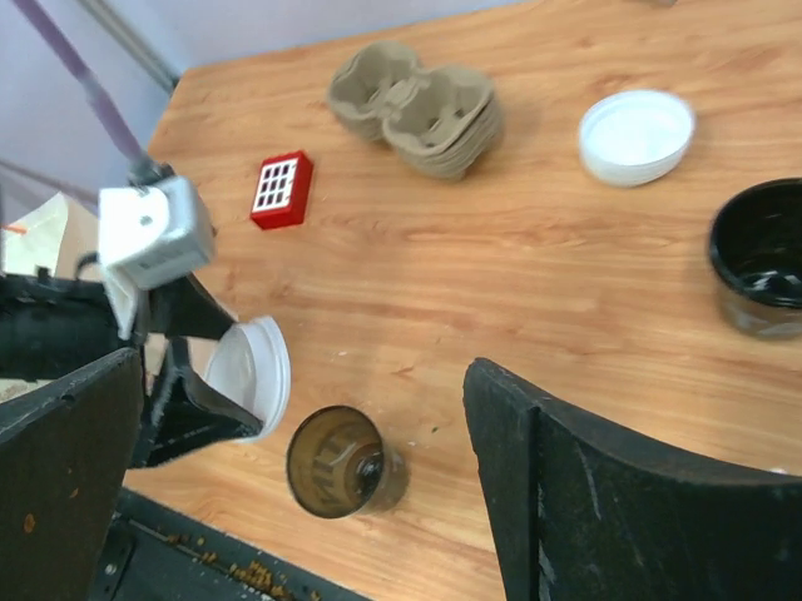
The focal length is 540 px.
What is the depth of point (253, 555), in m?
0.541
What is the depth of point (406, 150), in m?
0.557
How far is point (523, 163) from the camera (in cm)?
57.5
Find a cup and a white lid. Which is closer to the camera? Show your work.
Cup: pixel (348, 476), depth ≈ 50.3 cm
White lid: pixel (248, 368), depth ≈ 35.6 cm
Depths: 35.6 < 50.3
Answer: white lid
